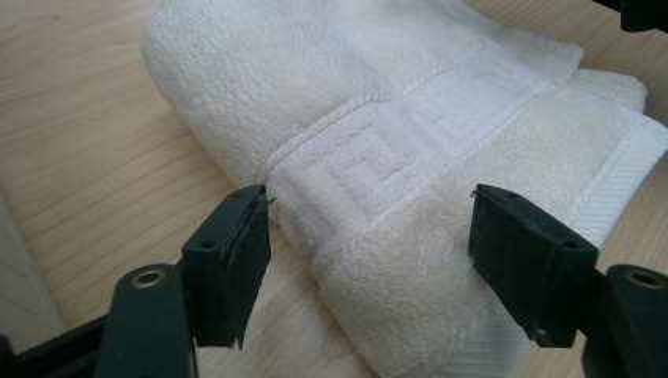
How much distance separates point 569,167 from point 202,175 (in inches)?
6.42

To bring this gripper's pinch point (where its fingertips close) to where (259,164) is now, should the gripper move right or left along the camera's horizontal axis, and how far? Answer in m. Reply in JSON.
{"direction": "left", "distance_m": 0.037}

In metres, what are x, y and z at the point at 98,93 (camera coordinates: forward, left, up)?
(0.195, 0.136, 0.055)

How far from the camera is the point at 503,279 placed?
0.083m

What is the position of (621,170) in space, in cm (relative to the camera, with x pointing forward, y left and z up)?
(13.8, -11.7, 0.7)

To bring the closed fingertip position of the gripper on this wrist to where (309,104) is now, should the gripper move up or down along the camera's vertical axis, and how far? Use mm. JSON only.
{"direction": "up", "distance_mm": 39}

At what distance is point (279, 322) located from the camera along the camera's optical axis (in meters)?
0.133

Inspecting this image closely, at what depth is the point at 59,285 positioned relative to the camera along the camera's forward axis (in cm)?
13.4

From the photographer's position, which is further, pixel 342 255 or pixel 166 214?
pixel 166 214

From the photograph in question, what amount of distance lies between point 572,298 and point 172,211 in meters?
0.151

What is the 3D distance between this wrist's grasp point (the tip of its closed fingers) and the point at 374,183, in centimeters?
1.1

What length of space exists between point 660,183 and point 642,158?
7.8 centimetres

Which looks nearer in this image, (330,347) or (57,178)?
(330,347)

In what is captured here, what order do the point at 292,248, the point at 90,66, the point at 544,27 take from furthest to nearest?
1. the point at 544,27
2. the point at 90,66
3. the point at 292,248

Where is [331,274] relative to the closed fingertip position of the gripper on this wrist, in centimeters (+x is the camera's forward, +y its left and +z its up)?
(0.0, 1.0, -2.1)

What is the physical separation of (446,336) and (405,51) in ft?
0.428

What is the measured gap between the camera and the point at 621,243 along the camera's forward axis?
0.170 m

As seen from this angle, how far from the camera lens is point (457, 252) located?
94 millimetres

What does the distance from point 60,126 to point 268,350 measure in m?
0.160

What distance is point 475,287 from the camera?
90 mm

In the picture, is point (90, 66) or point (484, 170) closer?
point (484, 170)

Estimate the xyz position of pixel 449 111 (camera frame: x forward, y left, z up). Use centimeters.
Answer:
(14.8, -5.0, 3.4)

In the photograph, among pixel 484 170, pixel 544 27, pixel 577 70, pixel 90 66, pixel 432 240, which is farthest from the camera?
pixel 544 27

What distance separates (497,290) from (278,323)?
0.272 ft

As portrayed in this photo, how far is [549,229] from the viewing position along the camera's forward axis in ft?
0.238

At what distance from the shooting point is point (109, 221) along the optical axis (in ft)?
0.496

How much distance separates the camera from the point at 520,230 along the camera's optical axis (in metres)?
0.076
